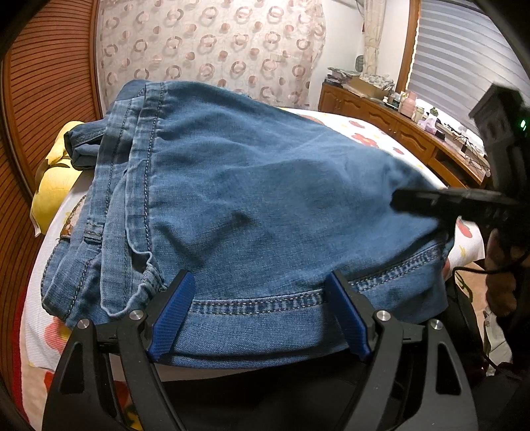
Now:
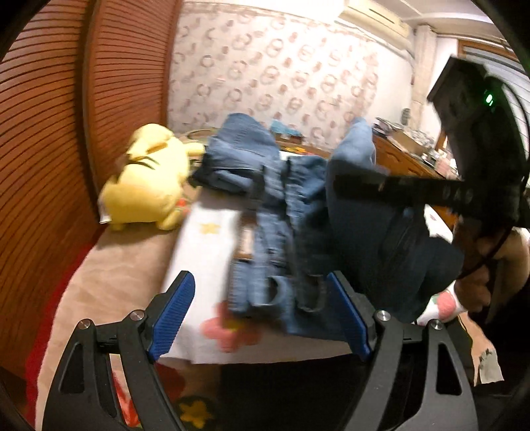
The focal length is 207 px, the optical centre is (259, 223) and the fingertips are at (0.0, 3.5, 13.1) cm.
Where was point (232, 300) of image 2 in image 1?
[43, 294]
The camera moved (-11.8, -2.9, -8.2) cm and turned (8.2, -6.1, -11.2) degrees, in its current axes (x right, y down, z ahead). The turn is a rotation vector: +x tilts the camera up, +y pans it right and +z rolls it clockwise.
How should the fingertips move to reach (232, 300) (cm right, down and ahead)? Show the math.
In image 1: (43, 294)
Lens distortion: too large to triangulate
Depth ≈ 15.5 cm
Right of the camera ≈ -2.1 cm
Down from the camera ≈ 6.1 cm
From the fingertips = (right, down, depth) − fingertips = (-2.1, 6.1, 15.5) − (0.0, 3.5, 13.1) = (-2.1, 2.6, 2.4) cm
Between the fingers? no
